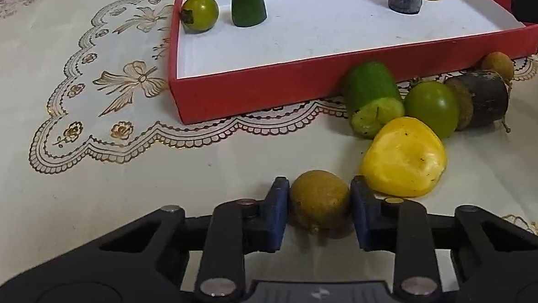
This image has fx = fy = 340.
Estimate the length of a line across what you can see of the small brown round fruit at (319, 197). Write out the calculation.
Physical span ≈ 2.8 cm
Endpoints: (319, 232), (320, 169)
Apparent span = √((320 - 319)² + (232 - 169)²) = 63 px
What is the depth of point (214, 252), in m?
0.072
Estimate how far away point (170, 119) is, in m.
0.213
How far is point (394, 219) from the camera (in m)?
0.100
